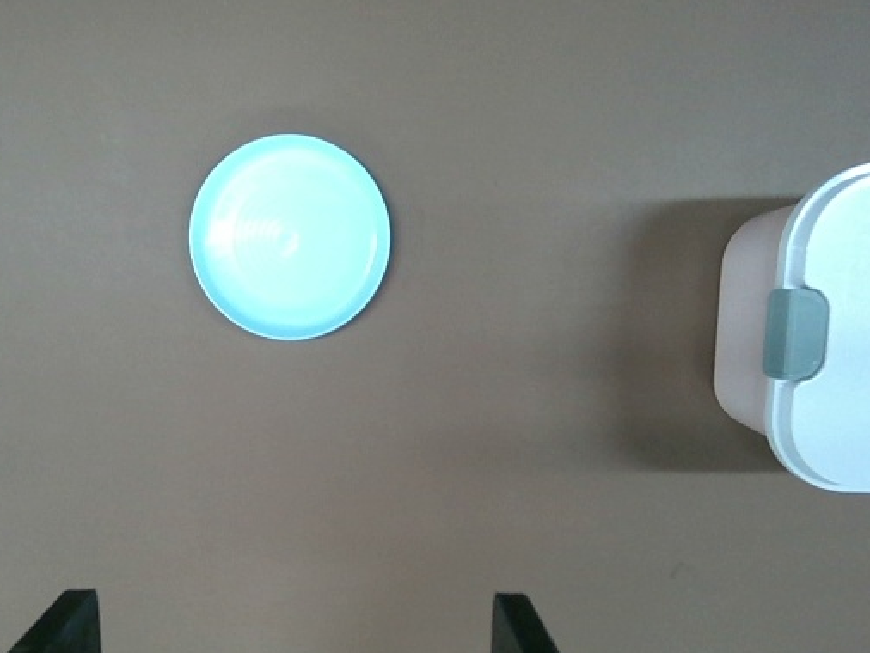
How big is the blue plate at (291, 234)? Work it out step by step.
Real size ~ 18.8 cm
Edge pixels: (289, 134), (289, 341)
Size in the image = 341 - 134 = 207 px
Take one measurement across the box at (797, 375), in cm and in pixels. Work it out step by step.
Real size ~ 19.7 cm
Edge pixels: (797, 205), (797, 475)
Size in the image = 475 - 205 = 270 px
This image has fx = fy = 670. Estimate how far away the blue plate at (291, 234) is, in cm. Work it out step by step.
Distance from the camera = focal length * real size / size in the image = 670 * 18.8 / 207 = 60.9 cm
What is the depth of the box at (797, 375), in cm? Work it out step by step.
Distance from the camera = focal length * real size / size in the image = 670 * 19.7 / 270 = 48.9 cm
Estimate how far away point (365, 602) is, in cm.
67.9
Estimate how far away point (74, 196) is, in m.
0.630
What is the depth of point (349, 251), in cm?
61.9
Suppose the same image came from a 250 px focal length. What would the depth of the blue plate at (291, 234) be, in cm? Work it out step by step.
Distance from the camera = focal length * real size / size in the image = 250 * 18.8 / 207 = 22.7 cm
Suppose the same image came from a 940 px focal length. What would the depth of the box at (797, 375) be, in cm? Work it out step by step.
Distance from the camera = focal length * real size / size in the image = 940 * 19.7 / 270 = 68.6 cm
